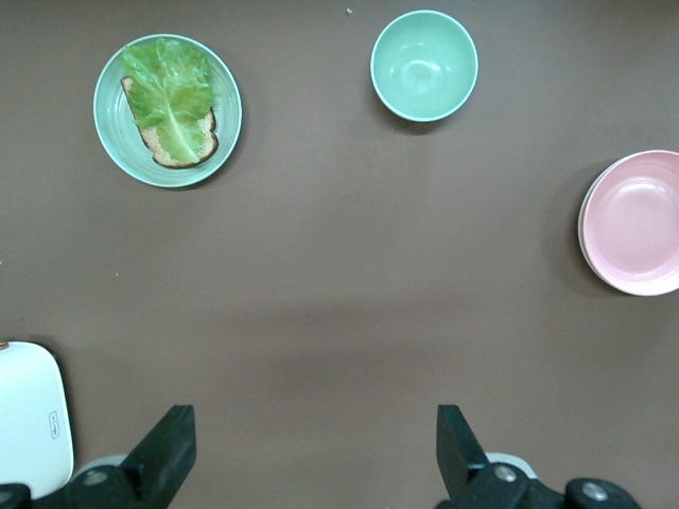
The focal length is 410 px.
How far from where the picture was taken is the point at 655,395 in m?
0.60

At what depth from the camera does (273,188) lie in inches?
22.79

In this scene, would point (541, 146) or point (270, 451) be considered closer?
point (541, 146)

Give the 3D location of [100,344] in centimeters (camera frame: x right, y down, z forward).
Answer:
(-36.1, 12.6, 60.7)

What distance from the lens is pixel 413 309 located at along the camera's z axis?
1.949 ft

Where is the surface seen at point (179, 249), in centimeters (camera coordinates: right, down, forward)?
(-23.4, -1.4, 59.0)

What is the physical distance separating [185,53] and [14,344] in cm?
48.2

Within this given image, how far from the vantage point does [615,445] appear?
0.61 meters

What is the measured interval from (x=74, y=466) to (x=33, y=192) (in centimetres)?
41.8

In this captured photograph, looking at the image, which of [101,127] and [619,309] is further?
[619,309]

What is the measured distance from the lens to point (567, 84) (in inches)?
22.03

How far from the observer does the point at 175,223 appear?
23.06 inches

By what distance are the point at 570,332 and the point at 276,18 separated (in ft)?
1.99

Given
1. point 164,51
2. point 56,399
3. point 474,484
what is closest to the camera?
point 474,484

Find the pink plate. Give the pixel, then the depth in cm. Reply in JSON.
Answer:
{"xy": [637, 220], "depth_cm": 56.9}

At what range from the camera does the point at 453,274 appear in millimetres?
589

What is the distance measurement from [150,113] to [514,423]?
67.9 centimetres

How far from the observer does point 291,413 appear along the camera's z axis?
0.61 meters
